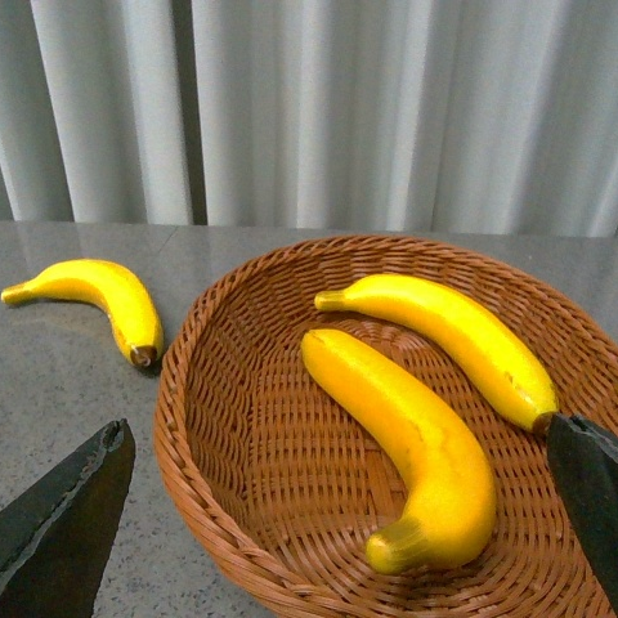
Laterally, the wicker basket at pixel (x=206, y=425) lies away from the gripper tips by 49 mm to the left.
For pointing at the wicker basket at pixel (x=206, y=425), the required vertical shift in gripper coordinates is down.
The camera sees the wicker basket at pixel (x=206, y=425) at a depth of 267 mm.
